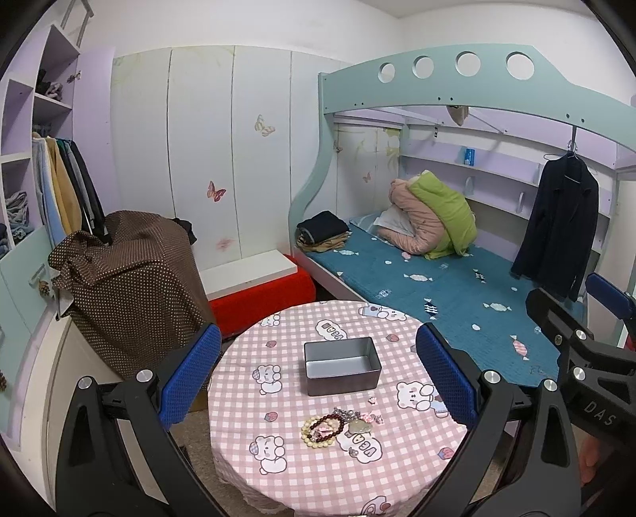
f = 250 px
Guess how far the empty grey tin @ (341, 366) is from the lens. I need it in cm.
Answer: 49.6 cm
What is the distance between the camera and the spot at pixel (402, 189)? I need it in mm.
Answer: 1593 mm
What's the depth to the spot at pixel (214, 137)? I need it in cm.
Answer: 122.6 cm
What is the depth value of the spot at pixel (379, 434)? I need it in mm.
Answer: 342 mm
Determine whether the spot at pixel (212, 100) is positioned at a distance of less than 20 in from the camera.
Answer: No
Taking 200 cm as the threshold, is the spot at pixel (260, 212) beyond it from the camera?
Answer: No
